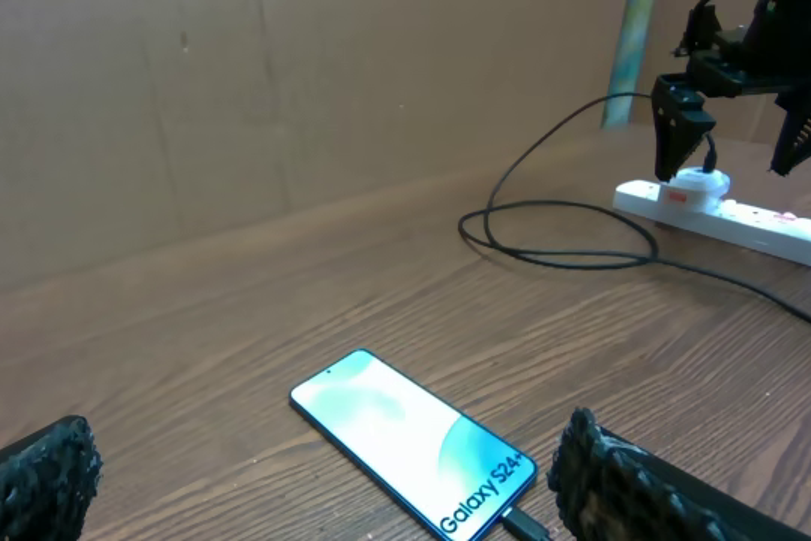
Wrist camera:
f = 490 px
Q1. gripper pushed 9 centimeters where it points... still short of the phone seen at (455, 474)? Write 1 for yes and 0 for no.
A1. 1

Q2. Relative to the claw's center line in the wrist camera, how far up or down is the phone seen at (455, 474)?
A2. 15.5 centimeters down.

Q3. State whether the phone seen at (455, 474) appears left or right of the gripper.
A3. Right.

